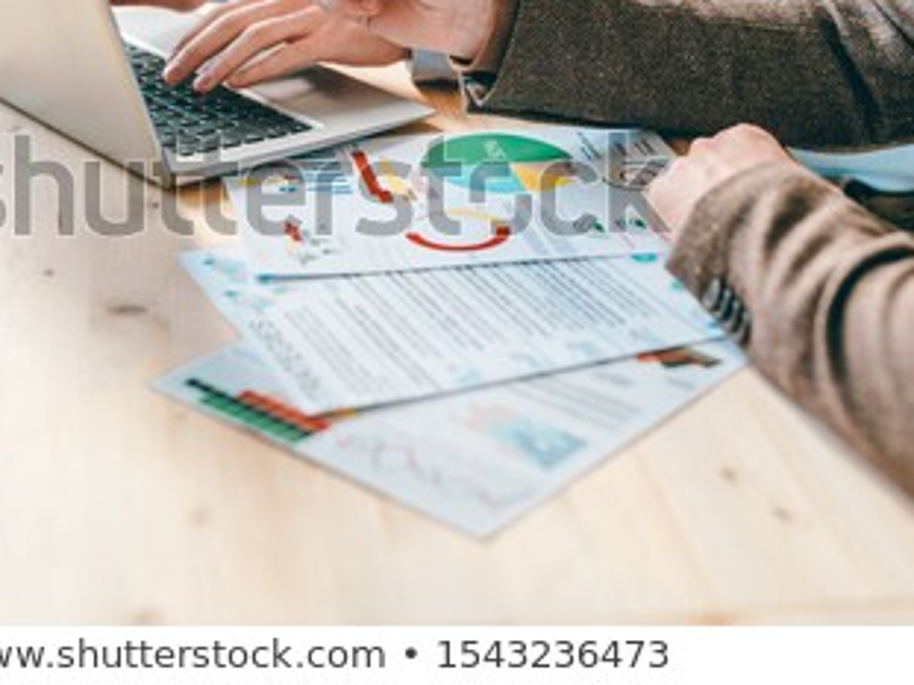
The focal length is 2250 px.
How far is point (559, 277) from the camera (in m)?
1.236
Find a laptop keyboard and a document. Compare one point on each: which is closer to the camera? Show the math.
Laptop keyboard: at (204, 113), depth ≈ 141.4 cm
Document: at (462, 430), depth ≈ 110.6 cm
Depths: 110.6 < 141.4
Closer to the camera: document
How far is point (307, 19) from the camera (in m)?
1.469
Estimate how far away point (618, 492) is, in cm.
107.2
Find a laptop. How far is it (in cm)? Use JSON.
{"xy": [60, 13], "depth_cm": 129.9}
